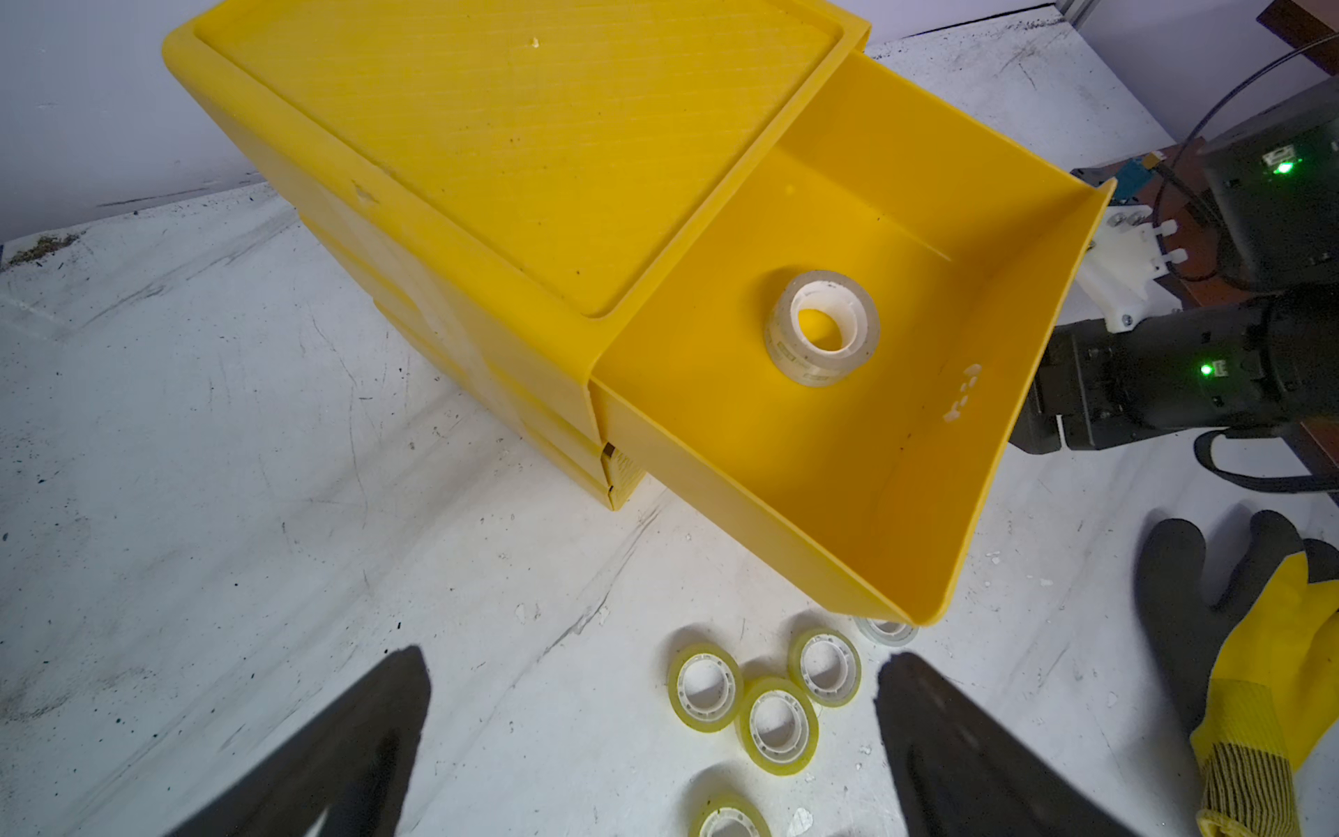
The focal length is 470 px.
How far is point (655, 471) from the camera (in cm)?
18.4
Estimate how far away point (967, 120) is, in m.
0.20
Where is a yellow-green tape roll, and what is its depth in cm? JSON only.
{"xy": [704, 681], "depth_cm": 30.6}
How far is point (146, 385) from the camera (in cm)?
36.2
